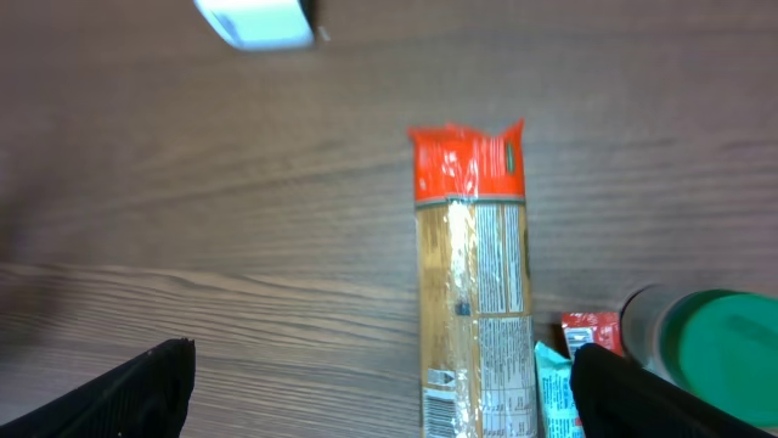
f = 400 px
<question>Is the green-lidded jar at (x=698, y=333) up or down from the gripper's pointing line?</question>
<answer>down</answer>
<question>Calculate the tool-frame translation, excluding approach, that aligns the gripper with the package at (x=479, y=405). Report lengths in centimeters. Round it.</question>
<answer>right by 6 cm, then down by 15 cm</answer>
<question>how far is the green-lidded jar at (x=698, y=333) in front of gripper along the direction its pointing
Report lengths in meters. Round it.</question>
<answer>0.09 m</answer>
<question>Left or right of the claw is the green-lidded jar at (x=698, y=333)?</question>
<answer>right</answer>
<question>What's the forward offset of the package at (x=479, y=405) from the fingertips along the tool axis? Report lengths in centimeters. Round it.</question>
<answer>12 cm</answer>
